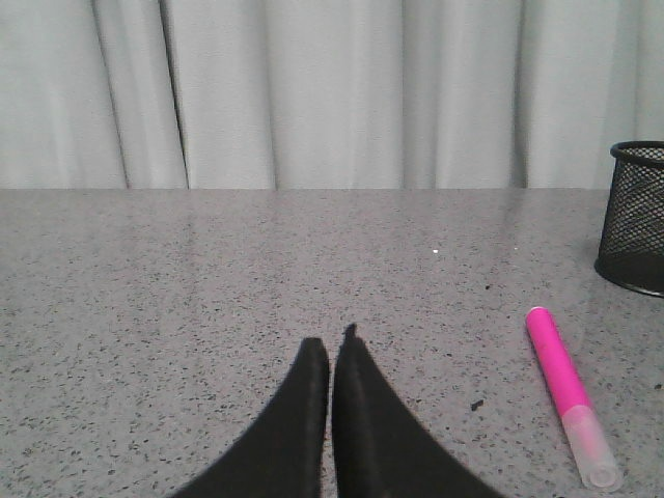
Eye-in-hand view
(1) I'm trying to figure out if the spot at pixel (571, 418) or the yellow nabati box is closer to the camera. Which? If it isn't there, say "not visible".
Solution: not visible
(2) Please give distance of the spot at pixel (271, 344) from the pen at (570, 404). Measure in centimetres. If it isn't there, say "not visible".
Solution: Roughly 16 centimetres
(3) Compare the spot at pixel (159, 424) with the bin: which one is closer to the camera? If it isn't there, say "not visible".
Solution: The spot at pixel (159, 424)
